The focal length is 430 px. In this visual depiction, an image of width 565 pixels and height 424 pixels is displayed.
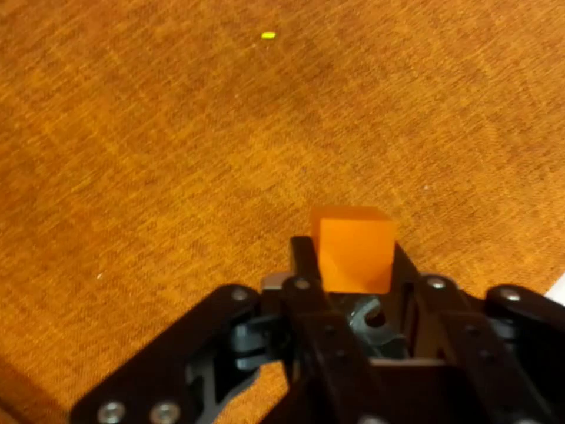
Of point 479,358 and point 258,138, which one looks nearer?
point 479,358

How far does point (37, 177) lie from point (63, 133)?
0.088 ft

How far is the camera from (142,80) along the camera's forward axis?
0.213 m

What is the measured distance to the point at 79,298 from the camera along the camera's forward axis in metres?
0.237

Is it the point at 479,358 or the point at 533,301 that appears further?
the point at 533,301

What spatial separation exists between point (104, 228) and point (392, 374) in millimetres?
181

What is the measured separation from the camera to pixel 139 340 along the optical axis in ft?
0.815

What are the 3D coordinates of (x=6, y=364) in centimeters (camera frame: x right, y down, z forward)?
(-16.0, 8.8, 24.4)

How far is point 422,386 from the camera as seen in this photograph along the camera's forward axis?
0.297 feet

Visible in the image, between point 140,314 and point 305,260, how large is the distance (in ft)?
0.456

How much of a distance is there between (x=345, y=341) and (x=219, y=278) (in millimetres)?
159

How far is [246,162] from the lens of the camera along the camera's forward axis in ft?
0.760

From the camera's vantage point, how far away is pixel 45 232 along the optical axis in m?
0.224

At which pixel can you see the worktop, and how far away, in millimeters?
(128,146), 219 millimeters

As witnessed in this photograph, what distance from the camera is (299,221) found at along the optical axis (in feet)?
0.804

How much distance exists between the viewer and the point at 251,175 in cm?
23.4

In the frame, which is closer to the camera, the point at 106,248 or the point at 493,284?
the point at 106,248

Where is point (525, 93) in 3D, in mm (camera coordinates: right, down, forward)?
(139, -68, 252)
